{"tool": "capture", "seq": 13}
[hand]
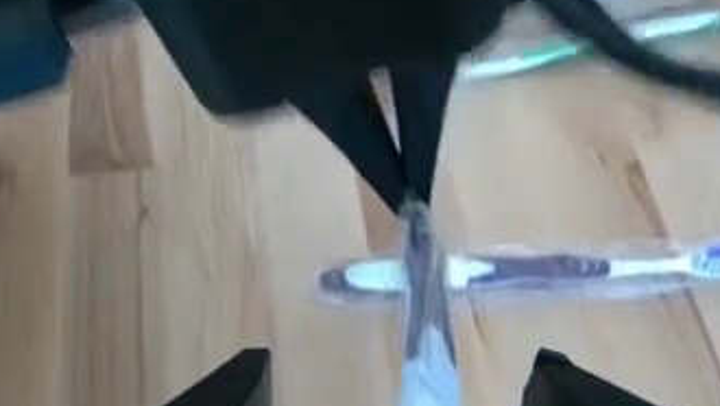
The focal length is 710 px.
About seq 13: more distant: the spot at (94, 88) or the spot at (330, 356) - the spot at (94, 88)
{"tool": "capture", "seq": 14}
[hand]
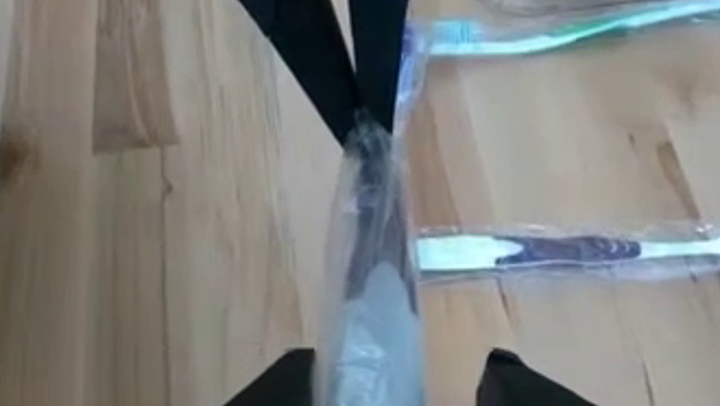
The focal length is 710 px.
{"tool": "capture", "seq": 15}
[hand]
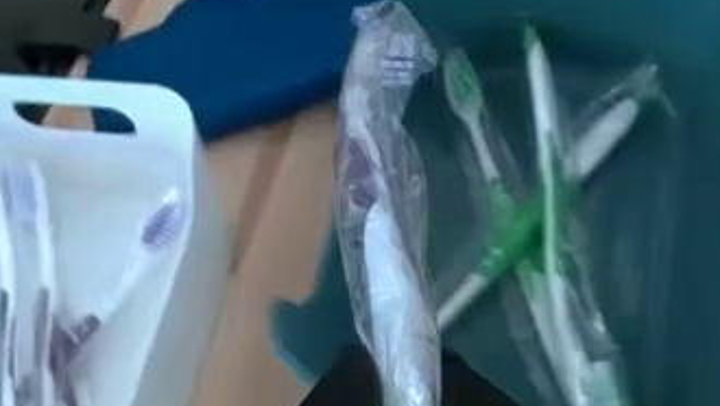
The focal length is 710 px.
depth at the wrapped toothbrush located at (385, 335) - 0.099 m
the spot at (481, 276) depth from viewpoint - 0.278 m
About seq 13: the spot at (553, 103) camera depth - 0.352 m
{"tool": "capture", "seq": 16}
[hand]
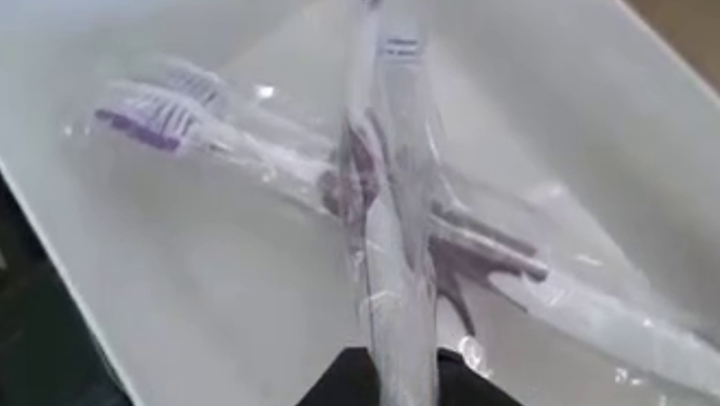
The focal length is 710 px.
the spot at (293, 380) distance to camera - 0.197 m
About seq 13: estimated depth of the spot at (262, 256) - 0.304 m
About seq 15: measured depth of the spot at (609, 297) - 0.280 m
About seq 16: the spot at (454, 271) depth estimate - 0.171 m
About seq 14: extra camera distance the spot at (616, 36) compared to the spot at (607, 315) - 0.075 m
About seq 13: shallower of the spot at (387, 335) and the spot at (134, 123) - the spot at (387, 335)
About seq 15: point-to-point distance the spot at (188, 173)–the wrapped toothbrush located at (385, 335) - 0.178 m
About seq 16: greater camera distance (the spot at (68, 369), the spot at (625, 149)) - the spot at (625, 149)
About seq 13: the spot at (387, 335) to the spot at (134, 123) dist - 0.160 m
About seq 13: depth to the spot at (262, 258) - 0.304 m
